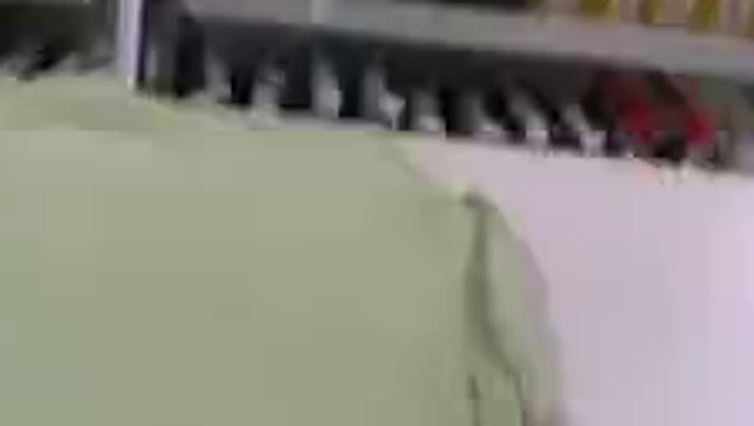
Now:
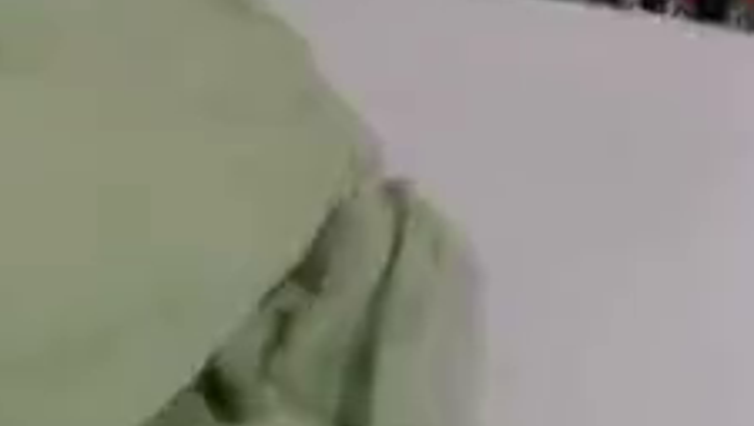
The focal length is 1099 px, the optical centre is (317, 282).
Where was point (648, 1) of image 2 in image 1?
[609, 149]
